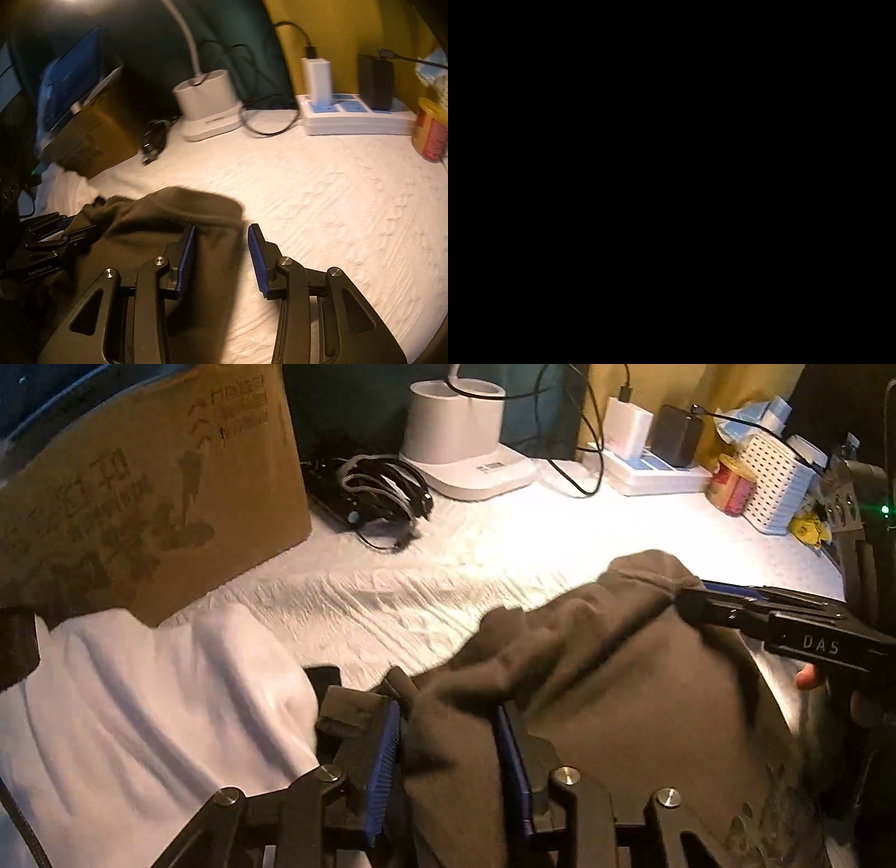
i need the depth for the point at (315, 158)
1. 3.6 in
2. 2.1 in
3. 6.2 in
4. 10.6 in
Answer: 3
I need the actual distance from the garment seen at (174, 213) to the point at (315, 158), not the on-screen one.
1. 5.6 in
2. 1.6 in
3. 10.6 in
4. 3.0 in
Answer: 1
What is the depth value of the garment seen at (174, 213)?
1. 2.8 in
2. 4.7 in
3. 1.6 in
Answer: 2
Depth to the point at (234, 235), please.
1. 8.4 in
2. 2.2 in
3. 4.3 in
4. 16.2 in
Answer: 3
